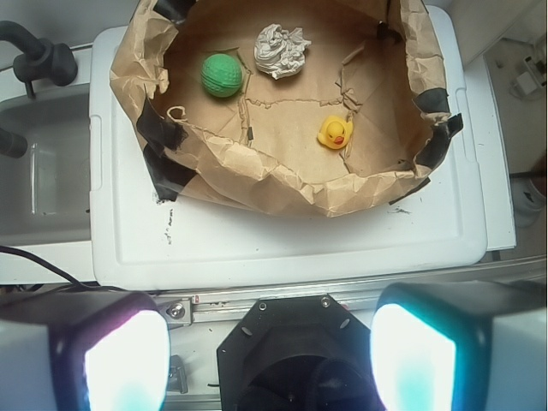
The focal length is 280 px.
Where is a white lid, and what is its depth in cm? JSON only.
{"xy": [282, 240], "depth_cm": 28.6}
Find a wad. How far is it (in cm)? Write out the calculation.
Location: (281, 49)
Endpoints: (255, 43), (304, 59)
Apparent span = √((304 - 255)² + (59 - 43)²) = 52 px
Actual span ≈ 5.2 cm
Distance = focal length × actual span / apparent span = 280 × 5.2 / 52 = 28.0 cm
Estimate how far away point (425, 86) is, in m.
0.194
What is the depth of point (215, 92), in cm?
27.8
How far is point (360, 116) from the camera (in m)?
0.296
